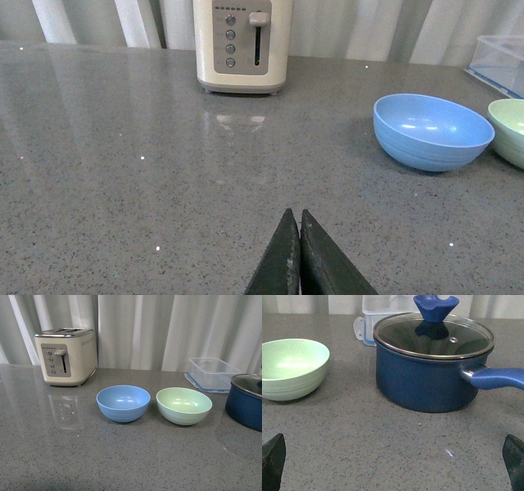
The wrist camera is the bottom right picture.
What distance along the pointing axis separates the jaws from the green bowl at <282, 368>?
Answer:
31.2 cm
